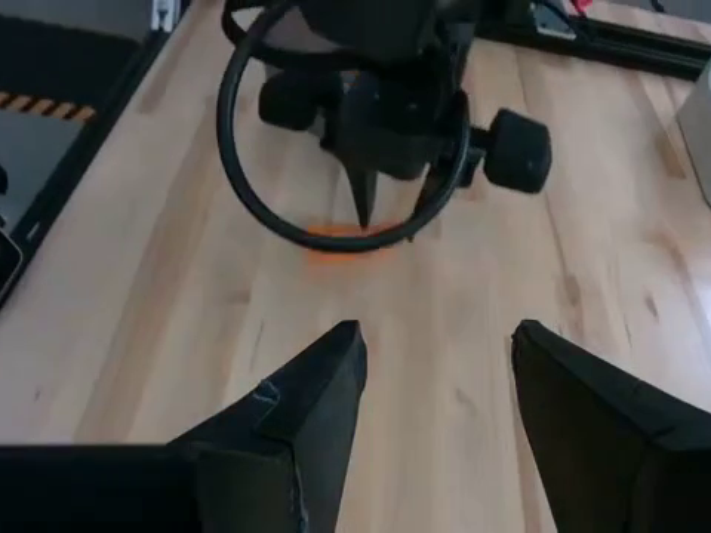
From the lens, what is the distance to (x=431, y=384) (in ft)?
1.006

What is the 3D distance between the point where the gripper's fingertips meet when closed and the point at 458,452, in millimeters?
202

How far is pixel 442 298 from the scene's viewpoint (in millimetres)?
346

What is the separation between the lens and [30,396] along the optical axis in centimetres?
27.9

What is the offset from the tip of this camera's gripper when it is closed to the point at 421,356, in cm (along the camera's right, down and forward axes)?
(2.4, 4.1, 20.9)

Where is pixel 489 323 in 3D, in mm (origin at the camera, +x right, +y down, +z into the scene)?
(96, 41, 337)

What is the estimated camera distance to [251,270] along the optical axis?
342 mm

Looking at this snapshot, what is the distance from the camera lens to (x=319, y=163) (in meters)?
0.412

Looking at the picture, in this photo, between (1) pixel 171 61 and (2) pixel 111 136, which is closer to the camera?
(2) pixel 111 136

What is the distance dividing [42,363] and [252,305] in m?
0.120

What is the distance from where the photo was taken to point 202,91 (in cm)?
45.0

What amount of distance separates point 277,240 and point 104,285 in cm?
11.5

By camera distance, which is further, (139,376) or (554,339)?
(139,376)

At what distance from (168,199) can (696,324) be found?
42.0 centimetres

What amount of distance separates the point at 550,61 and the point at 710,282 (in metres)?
0.329

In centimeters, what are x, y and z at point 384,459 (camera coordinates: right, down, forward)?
(1.7, 11.1, 27.6)

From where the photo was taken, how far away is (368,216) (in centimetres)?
35.5

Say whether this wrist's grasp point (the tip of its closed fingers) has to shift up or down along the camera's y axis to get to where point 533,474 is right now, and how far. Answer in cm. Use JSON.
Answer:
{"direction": "down", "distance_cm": 10.7}

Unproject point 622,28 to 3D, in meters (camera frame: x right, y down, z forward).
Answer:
(0.357, -0.318, 0.607)

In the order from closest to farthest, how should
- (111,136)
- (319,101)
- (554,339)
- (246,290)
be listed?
(554,339) < (319,101) < (246,290) < (111,136)

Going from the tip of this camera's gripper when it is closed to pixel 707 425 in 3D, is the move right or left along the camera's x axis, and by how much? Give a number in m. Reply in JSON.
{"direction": "right", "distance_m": 0.026}

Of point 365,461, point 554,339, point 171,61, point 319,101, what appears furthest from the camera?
point 171,61

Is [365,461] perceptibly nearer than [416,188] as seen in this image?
Yes

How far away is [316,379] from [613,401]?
0.044 meters

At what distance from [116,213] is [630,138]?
19.54 inches

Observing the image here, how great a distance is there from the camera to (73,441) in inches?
10.53

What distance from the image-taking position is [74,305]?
313 mm
